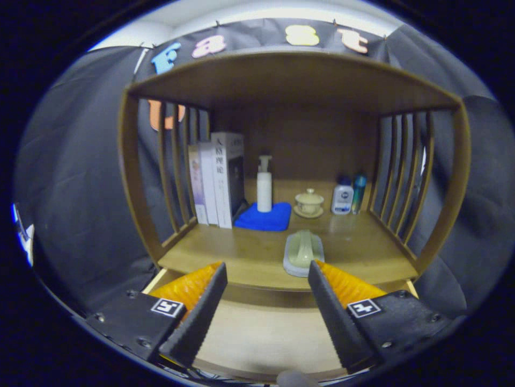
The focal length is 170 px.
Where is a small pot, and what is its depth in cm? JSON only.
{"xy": [310, 200], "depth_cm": 46.7}
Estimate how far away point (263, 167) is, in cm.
49.7
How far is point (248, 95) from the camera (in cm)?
33.7
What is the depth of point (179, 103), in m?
0.302
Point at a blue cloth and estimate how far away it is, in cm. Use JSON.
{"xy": [270, 221], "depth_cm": 43.9}
